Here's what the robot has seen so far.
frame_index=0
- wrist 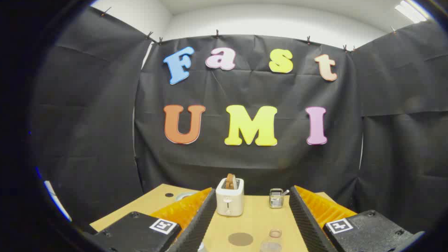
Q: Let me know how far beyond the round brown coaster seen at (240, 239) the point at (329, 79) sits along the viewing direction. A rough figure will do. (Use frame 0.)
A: 54 cm.
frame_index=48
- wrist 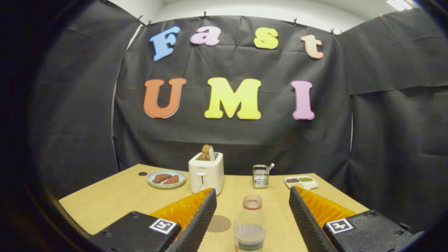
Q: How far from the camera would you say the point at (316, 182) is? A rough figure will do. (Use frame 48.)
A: 58 cm.
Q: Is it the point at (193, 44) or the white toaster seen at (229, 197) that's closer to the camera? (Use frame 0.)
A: The white toaster seen at (229, 197).
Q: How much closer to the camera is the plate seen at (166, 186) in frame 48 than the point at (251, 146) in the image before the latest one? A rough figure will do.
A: 40 cm.
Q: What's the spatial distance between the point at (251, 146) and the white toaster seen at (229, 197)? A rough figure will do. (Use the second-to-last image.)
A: 46 cm.
